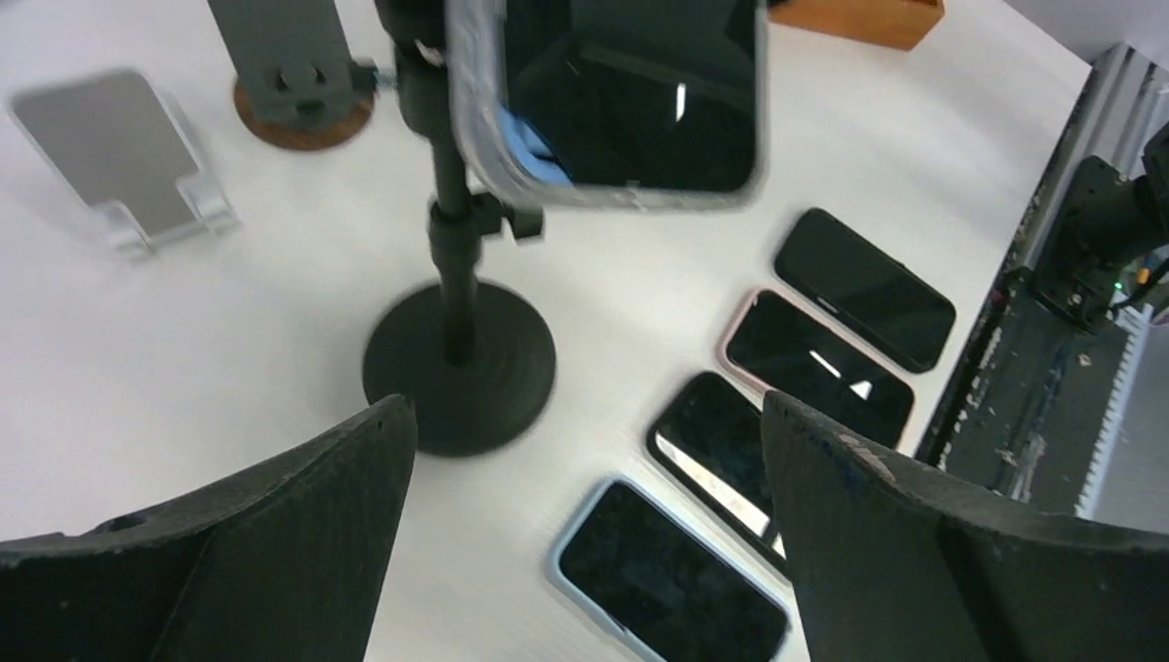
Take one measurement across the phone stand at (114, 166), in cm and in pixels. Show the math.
Physical size ~ 7.0 cm
Edge pixels: (78, 195), (180, 116)
Size in pixels = sqrt((180 - 78)**2 + (195 - 116)**2) = 129 px
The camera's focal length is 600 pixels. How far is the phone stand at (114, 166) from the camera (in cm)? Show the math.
Distance from the camera = focal length * physical size / size in pixels = 600 * 7.0 / 129 = 32.6 cm
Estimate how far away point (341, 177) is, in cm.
41.8
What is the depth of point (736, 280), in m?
0.459
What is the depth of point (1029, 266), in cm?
52.9
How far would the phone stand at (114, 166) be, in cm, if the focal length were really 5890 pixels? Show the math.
Distance from the camera = focal length * physical size / size in pixels = 5890 * 7.0 / 129 = 319.6 cm
